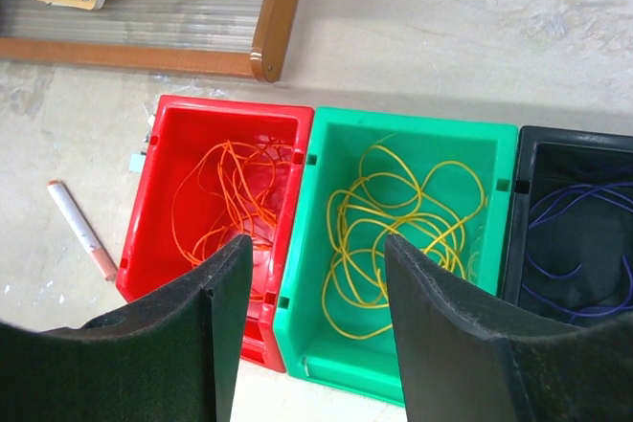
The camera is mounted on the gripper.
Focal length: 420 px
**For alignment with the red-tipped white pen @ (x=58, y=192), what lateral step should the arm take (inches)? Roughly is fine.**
left 10

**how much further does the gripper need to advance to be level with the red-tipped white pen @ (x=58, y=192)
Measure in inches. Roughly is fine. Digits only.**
7

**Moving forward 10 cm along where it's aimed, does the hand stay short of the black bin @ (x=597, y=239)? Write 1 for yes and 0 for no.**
0

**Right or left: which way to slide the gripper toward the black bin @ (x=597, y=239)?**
right

